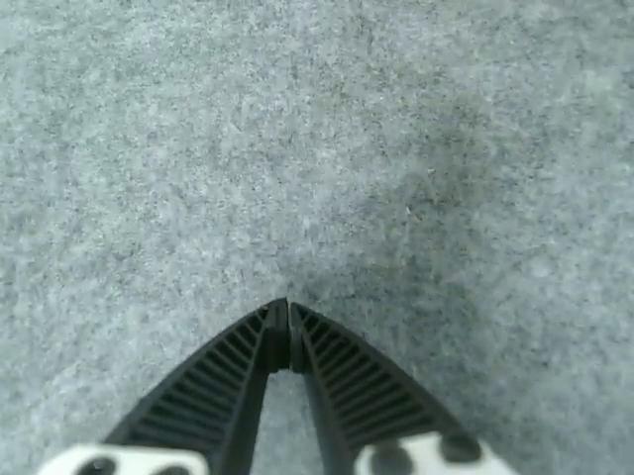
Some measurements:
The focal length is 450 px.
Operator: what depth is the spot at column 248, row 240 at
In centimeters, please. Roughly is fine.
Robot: 15 cm.
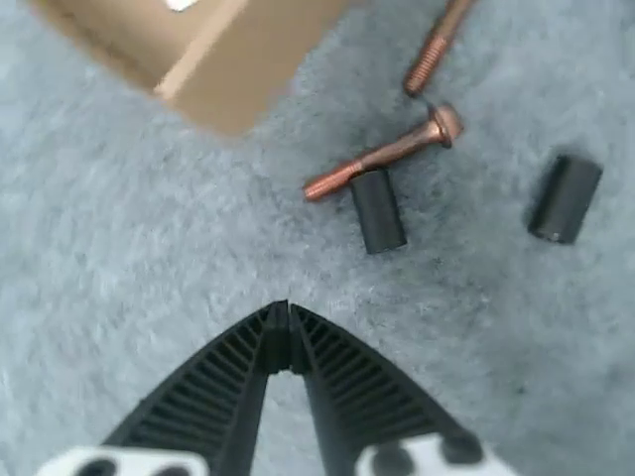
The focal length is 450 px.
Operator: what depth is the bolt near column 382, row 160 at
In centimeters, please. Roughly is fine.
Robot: 17 cm.
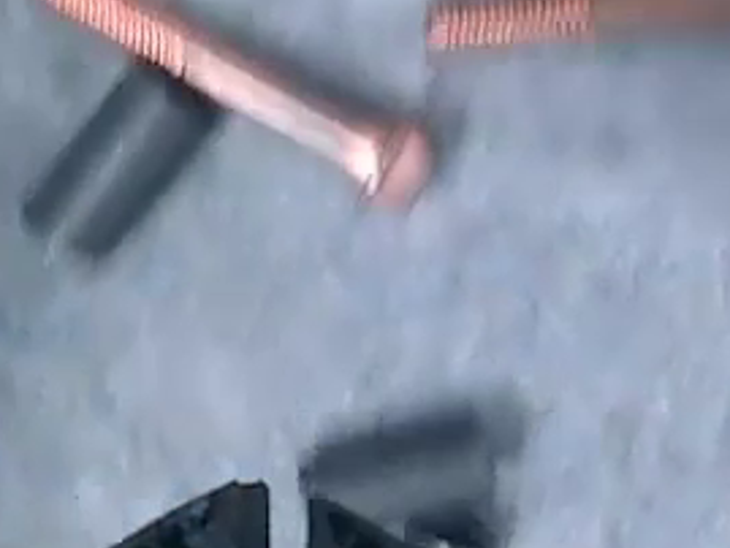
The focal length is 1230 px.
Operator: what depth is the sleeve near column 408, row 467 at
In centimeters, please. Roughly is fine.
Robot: 22 cm.
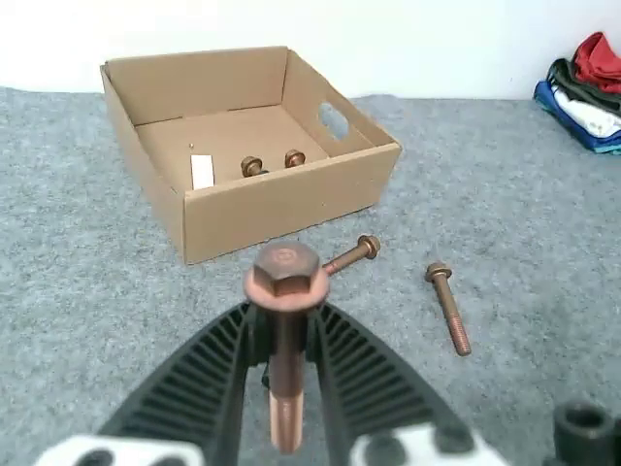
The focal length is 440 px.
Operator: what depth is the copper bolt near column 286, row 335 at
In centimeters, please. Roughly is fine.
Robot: 12 cm.
